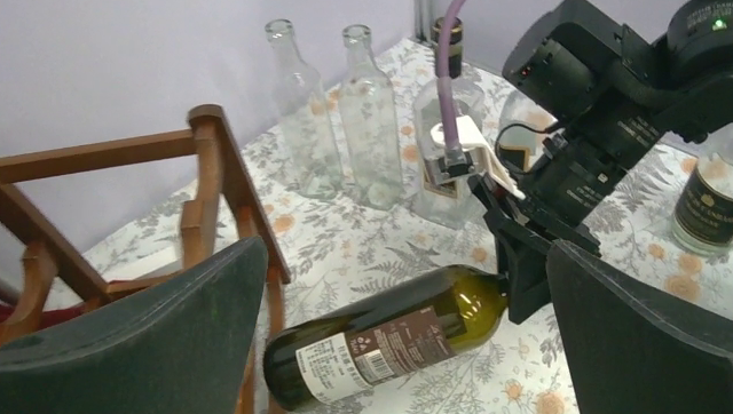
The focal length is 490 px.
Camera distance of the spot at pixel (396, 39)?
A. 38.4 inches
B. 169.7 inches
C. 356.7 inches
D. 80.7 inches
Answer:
A
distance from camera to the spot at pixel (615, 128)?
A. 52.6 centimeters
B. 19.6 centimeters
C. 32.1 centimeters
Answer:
C
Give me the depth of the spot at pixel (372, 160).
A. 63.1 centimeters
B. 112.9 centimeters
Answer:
A
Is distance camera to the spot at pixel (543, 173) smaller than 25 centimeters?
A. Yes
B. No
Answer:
B
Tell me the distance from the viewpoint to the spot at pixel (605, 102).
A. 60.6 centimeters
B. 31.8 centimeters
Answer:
B
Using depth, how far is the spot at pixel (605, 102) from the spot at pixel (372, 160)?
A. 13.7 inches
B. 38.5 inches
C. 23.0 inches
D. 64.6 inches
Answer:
A
